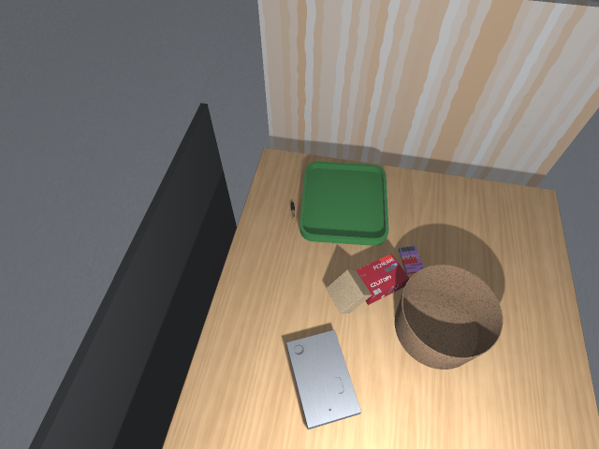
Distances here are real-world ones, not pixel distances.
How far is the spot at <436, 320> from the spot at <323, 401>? 32.2 centimetres
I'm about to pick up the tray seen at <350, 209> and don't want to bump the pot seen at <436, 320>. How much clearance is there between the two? 14.6 centimetres
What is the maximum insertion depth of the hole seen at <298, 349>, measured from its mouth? 0.6 centimetres
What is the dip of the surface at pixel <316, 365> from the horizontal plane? 0 degrees
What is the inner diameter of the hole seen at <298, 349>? 2.1 centimetres
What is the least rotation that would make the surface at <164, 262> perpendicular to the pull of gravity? 90 degrees
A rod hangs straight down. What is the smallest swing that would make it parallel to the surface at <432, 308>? 90 degrees
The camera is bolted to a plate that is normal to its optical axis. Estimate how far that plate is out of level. 33 degrees
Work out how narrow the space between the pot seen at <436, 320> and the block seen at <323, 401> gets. 13.4 centimetres
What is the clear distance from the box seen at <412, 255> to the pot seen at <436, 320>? 4.5 centimetres
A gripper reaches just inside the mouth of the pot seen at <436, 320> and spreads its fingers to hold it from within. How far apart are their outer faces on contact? 19.9 centimetres
